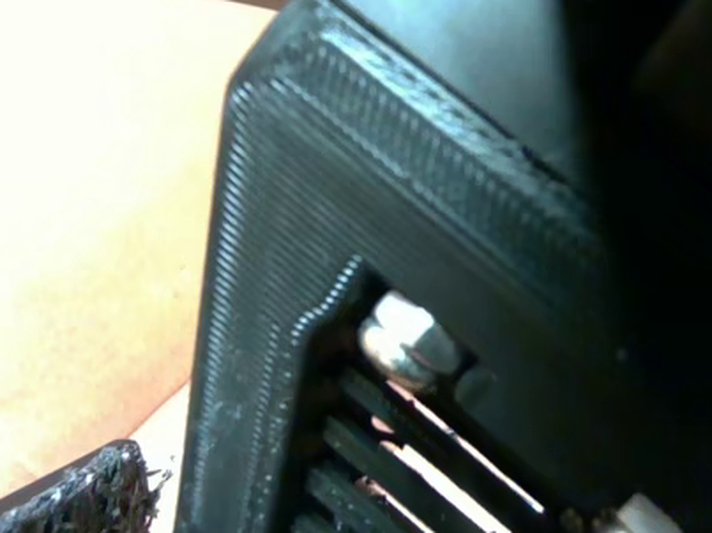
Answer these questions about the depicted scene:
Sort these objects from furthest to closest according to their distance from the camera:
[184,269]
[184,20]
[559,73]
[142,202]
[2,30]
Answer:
[184,269], [142,202], [184,20], [2,30], [559,73]

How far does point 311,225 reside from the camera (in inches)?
1.48

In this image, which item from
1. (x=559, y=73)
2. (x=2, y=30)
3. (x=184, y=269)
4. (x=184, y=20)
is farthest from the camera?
(x=184, y=269)

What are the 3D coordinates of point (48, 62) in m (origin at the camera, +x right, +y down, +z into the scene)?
(-0.211, -0.142, 0.425)

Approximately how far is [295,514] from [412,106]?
0.130 ft

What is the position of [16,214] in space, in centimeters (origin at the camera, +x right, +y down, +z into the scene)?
(-24.3, -3.8, 45.0)

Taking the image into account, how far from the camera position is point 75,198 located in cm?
47.6

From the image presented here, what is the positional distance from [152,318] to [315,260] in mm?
566

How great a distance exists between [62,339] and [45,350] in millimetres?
15

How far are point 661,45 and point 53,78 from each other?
0.480 meters

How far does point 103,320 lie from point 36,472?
14.1cm

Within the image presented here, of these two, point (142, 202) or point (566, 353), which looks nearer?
point (566, 353)

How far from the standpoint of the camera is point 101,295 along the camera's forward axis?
1.719ft

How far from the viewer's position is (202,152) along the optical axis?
54.5cm

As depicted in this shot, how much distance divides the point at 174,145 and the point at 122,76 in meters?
0.073

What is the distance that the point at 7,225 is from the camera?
1.468 feet

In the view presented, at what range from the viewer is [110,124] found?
473mm

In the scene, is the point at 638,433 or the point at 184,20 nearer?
the point at 638,433

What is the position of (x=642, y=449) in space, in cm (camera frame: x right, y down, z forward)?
(1.7, 1.1, 3.3)

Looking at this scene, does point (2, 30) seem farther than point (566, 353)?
Yes

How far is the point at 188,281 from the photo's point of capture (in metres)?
0.588

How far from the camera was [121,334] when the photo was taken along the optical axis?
0.553 meters

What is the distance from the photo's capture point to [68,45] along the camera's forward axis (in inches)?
16.92
